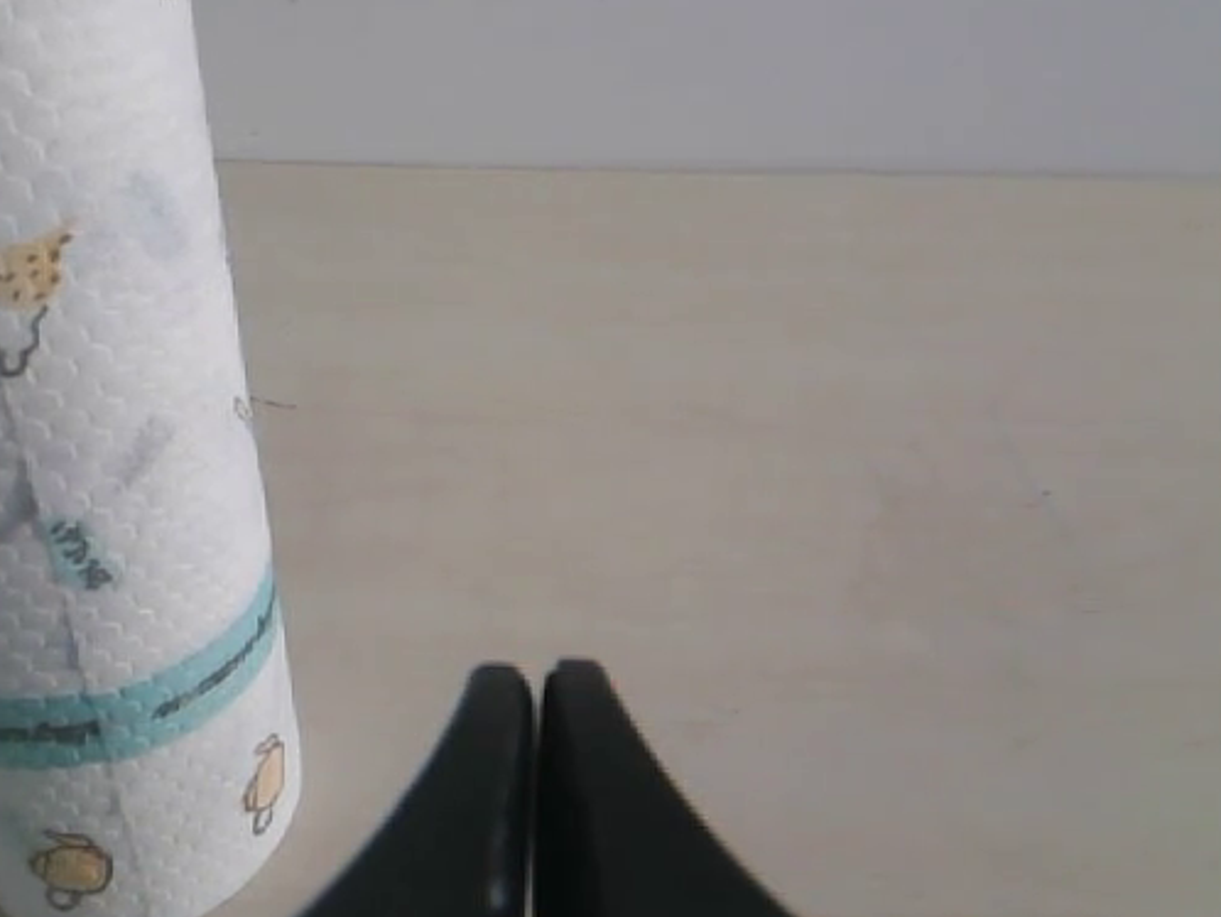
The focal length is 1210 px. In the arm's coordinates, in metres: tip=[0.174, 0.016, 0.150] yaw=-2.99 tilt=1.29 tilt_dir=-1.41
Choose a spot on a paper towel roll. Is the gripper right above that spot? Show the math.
Paper towel roll: pixel (3, 307)
Spot straight below the gripper: below the picture
Gap right in the picture ~ -0.088 m
Gap up in the picture ~ 0.096 m
Picture right, in the arm's axes = (cos(yaw), sin(yaw)) = (cos(-2.99), sin(-2.99)) = (-0.989, -0.151)
Picture up, in the arm's axes = (-sin(yaw), cos(yaw)) = (0.151, -0.989)
Move = gap right * picture right + gap up * picture up = -0.088 * (-0.989, -0.151) + 0.096 * (0.151, -0.989) = (0.102, -0.082) m
Goal = tip + move = (0.174, 0.016) + (0.102, -0.082) = (0.276, -0.066) m
Distance to move = sqrt(0.102**2 + (-0.082)**2) = 0.131 m
Lined up (within 0.02 m)? 0.131 >= 0.02, so no
